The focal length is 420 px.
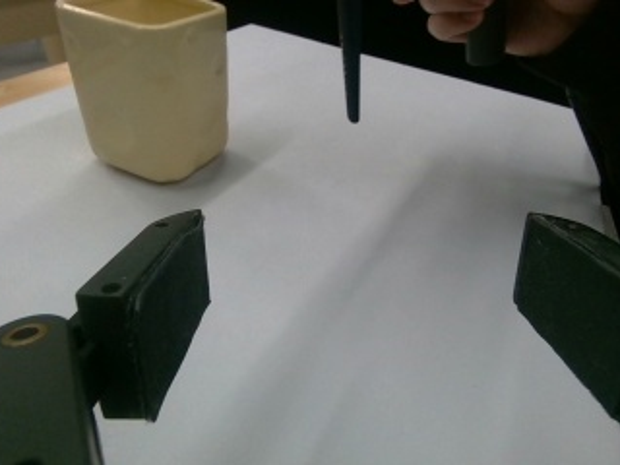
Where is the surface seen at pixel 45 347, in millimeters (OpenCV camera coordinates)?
(-38, 17, 61)

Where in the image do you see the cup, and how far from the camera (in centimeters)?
(148, 88), 25.7 centimeters

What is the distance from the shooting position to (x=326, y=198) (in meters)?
0.32

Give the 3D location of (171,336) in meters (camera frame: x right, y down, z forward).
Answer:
(-0.026, 0.020, 0.081)

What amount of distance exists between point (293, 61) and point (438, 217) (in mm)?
316

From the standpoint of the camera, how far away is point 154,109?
0.27 meters

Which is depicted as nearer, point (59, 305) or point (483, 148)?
point (59, 305)

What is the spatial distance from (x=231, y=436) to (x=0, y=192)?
0.24 m

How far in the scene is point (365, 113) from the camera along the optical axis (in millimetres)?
437

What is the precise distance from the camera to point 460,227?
1.012 ft

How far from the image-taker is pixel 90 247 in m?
0.26

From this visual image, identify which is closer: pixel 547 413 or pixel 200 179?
pixel 547 413

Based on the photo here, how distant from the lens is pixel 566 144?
428 mm

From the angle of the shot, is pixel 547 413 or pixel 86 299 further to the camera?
pixel 547 413

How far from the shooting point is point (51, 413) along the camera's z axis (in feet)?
0.16

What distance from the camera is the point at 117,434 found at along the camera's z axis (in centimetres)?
17.7

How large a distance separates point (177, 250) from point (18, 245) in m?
0.23

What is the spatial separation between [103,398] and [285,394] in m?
0.14
